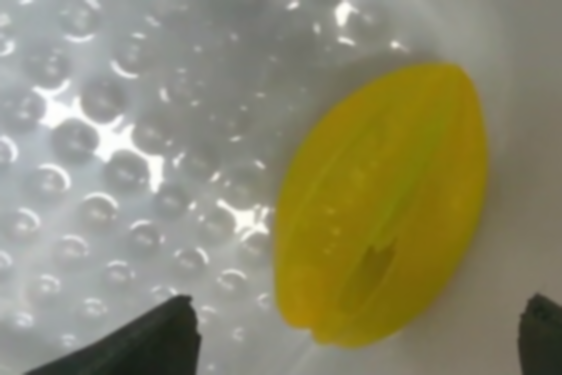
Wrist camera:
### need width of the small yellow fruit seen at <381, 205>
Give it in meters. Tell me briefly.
I'd say 0.066m.

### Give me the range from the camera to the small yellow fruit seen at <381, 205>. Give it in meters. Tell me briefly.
0.187m or so.

